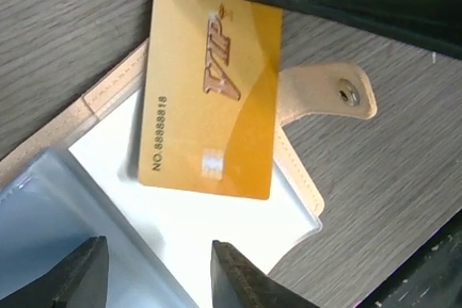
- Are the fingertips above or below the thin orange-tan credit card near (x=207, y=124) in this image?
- Below.
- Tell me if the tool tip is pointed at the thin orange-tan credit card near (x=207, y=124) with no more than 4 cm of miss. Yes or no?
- Yes.
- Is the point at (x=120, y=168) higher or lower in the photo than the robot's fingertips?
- Higher.
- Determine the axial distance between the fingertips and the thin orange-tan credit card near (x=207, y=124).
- 1.6 in.
